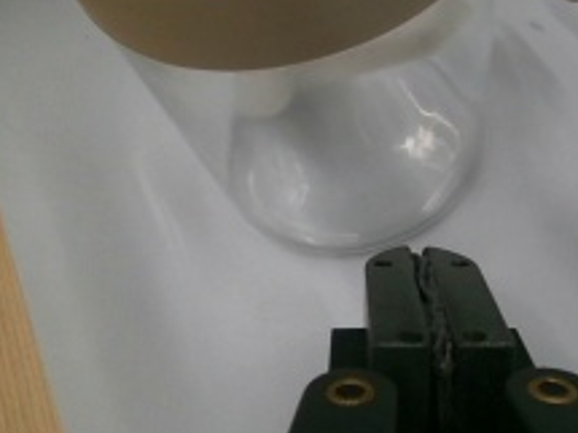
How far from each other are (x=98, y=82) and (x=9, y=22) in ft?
0.173

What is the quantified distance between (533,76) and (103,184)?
5.28 inches

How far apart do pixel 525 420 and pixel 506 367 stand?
11 millimetres

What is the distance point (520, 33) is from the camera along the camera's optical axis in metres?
0.175

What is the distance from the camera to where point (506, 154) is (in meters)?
0.158

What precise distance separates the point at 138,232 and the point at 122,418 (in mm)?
53

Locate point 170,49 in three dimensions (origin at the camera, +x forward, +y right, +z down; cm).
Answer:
(9.3, -1.7, -2.5)

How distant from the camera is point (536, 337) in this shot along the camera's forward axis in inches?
5.30

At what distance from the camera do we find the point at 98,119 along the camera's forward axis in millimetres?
202

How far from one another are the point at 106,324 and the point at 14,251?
1.63 inches

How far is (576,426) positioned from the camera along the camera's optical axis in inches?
2.20

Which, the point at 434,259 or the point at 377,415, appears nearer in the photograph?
the point at 377,415

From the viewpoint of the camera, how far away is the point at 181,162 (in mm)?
186

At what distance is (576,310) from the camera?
135 mm

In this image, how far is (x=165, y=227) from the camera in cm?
17.7

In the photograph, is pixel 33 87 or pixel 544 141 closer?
pixel 544 141

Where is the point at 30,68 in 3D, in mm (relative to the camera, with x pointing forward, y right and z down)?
(221, -89, -51)

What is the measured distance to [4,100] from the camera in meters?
0.217

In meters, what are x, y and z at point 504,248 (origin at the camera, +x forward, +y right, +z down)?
(0.147, 0.056, 0.008)

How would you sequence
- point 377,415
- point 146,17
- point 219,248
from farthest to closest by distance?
point 219,248, point 146,17, point 377,415

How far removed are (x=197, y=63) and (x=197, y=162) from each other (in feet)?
0.301

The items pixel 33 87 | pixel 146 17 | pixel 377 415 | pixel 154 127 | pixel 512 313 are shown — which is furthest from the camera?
pixel 33 87
